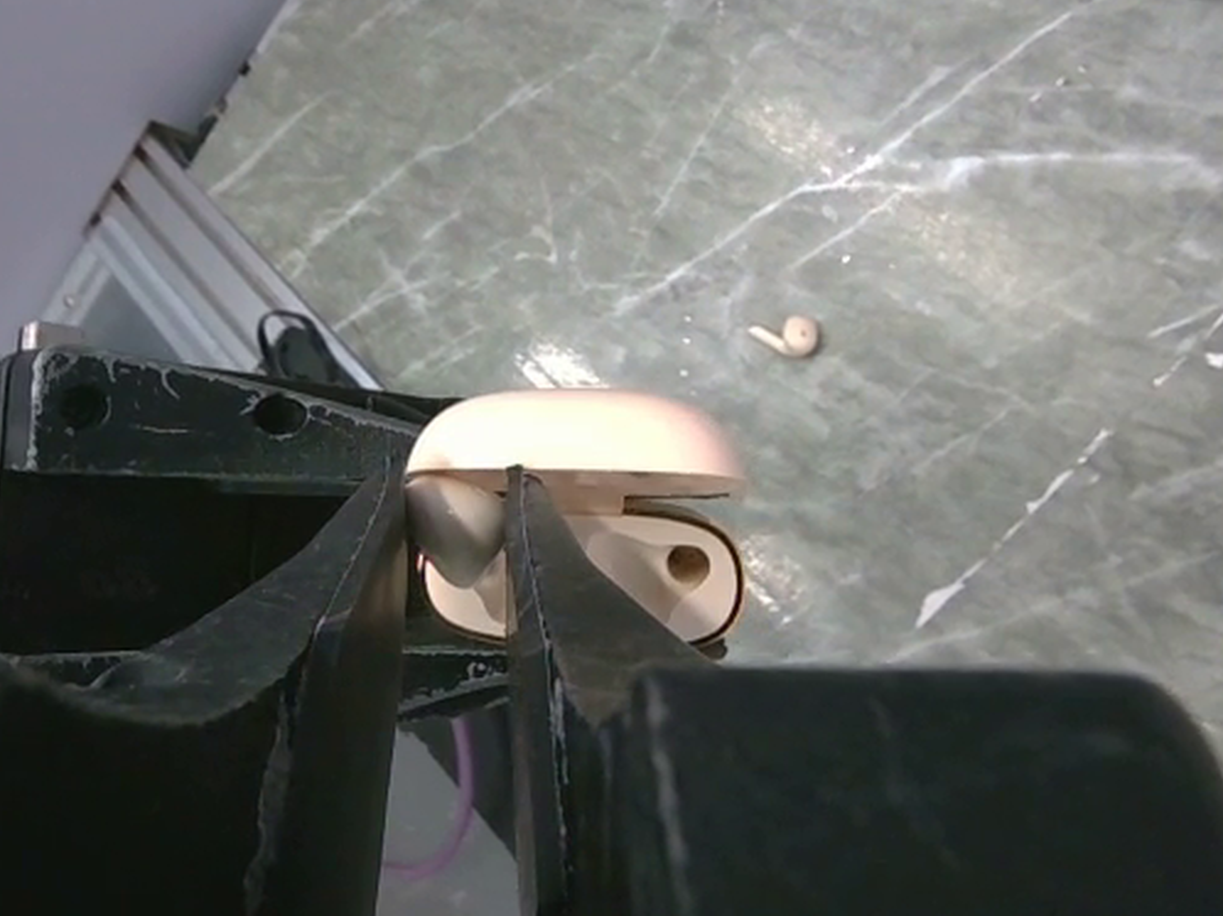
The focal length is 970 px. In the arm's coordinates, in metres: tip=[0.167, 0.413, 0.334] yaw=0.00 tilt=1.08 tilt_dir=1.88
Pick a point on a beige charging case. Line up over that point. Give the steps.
Beige charging case: pixel (612, 453)
Spot straight below the gripper: (854, 492)
Gap right in the picture ≈ 0.023 m (measured parallel to the ground, though from here the point appears left of the landing spot)
Gap up in the picture ≈ 0.006 m
Picture right, in the arm's axes = (cos(yaw), sin(yaw)) = (cos(0.00), sin(0.00)) = (1.000, 0.000)
Picture up, in the arm's axes = (-sin(yaw), cos(yaw)) = (0.000, 1.000)
Move = gap right × picture right + gap up × picture up = 0.023 × (1.000, 0.000) + 0.006 × (0.000, 1.000) = (0.023, 0.006) m
Target = tip + move = (0.167, 0.413) + (0.023, 0.006) = (0.190, 0.419) m
Length of the move = √(0.023² + 0.006²) = 0.024 m
Lined up before the move (within 0.02 m)? 0.024 ≥ 0.02, so no
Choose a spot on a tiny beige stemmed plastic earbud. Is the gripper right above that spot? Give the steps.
Tiny beige stemmed plastic earbud: pixel (799, 340)
Spot straight below the gripper: (854, 492)
Gap right in the picture ≈ -0.019 m
Gap up in the picture ≈ 0.068 m
Picture right, in the arm's axes = (cos(yaw), sin(yaw)) = (cos(0.00), sin(0.00)) = (1.000, 0.000)
Picture up, in the arm's axes = (-sin(yaw), cos(yaw)) = (0.000, 1.000)
Move = gap right × picture right + gap up × picture up = -0.019 × (1.000, 0.000) + 0.068 × (0.000, 1.000) = (-0.019, 0.068) m
Target = tip + move = (0.167, 0.413) + (-0.019, 0.068) = (0.148, 0.481) m
Length of the move = √((-0.019)² + 0.068²) = 0.071 m
Lined up (within 0.02 m)? 0.071 ≥ 0.02, so no
